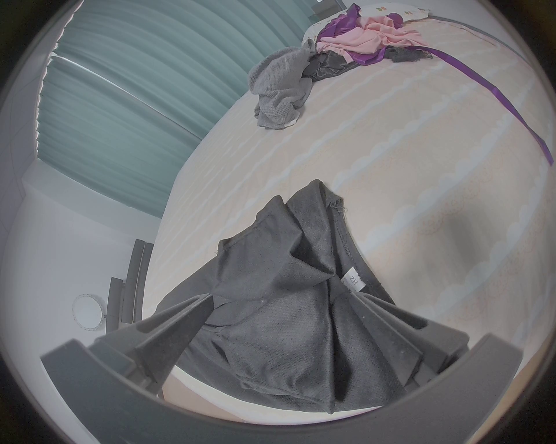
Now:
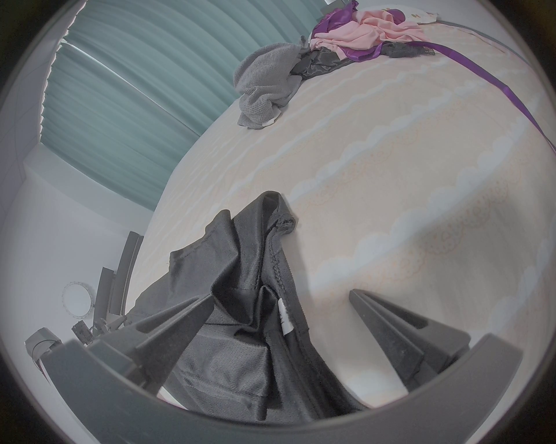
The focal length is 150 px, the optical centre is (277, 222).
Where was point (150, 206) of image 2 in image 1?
[156, 213]
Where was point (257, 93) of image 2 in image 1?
[279, 96]
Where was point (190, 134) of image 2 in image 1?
[190, 139]
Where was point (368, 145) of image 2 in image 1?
[389, 143]
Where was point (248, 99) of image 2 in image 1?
[272, 102]
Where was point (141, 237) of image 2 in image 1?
[148, 244]
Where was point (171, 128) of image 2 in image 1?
[172, 133]
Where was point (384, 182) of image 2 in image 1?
[405, 171]
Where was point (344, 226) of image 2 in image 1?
[382, 204]
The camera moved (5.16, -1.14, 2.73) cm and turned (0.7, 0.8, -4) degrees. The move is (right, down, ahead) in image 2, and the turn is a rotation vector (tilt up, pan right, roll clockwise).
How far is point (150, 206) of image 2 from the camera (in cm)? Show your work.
Match in image 1: (156, 213)
Lens distortion: too large to triangulate
Depth by eye ~ 200.3 cm
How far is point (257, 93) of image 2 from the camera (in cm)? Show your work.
Match in image 1: (279, 96)
Lens distortion: too large to triangulate
Depth by eye ~ 20.5 cm
